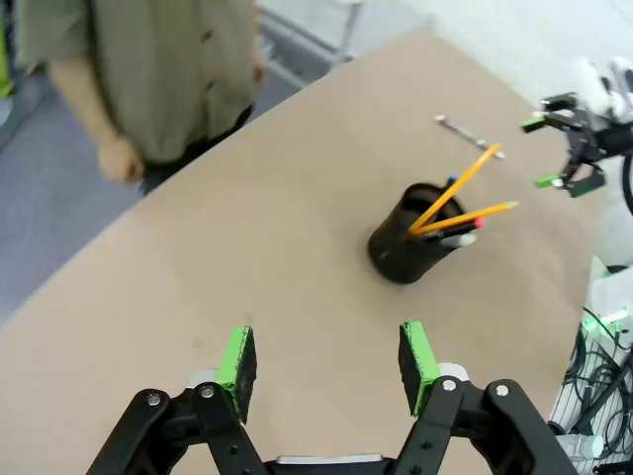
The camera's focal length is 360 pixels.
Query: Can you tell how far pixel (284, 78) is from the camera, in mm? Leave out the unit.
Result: 1789
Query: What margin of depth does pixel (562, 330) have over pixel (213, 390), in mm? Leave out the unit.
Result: 341
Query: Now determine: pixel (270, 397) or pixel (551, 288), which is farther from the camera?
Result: pixel (551, 288)
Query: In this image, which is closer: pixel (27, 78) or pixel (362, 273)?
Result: pixel (362, 273)
